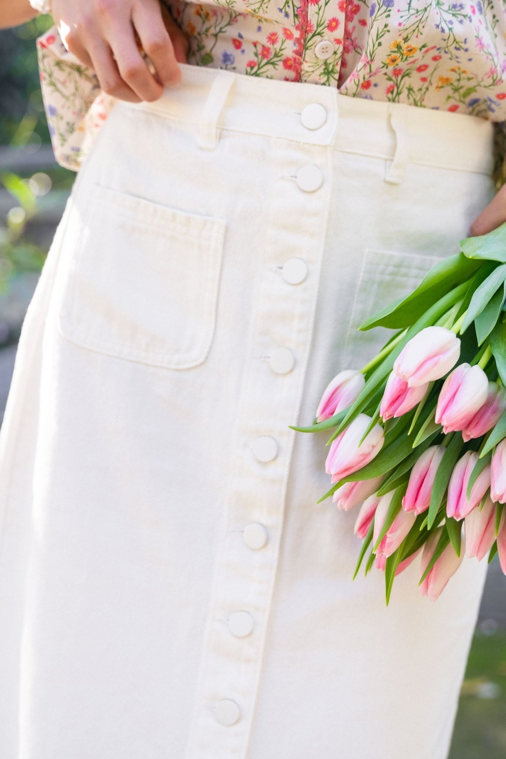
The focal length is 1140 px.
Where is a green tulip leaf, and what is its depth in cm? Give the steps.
Location: (391, 357)
Edges: (329, 441), (465, 281)
Apparent size = sqrt((465 - 329)^2 + (441 - 281)^2) = 210 px
Actual size: about 15.4 cm
Depth = focal length * actual size / apparent size = 1140 * 15.4 / 210 = 83.6 cm
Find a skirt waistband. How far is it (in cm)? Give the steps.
Location: (323, 121)
Edges: (120, 103), (491, 148)
Apparent size = sqrt((491 - 120)^2 + (148 - 103)^2) = 374 px
Actual size: about 30.7 cm
Depth = focal length * actual size / apparent size = 1140 * 30.7 / 374 = 93.6 cm
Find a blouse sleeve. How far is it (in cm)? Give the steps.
Location: (69, 101)
Edges: (54, 26), (78, 167)
Apparent size = sqrt((78 - 54)^2 + (167 - 26)^2) = 143 px
Actual size: about 13.7 cm
Depth = focal length * actual size / apparent size = 1140 * 13.7 / 143 = 109.2 cm
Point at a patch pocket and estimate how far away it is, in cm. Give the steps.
Location: (143, 281)
Edges: (120, 192), (167, 368)
Apparent size = sqrt((167 - 120)^2 + (368 - 192)^2) = 182 px
Actual size: about 15.2 cm
Depth = focal length * actual size / apparent size = 1140 * 15.2 / 182 = 95.2 cm
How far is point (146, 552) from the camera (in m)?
0.96
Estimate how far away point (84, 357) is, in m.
0.97
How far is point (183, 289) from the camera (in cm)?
94.8
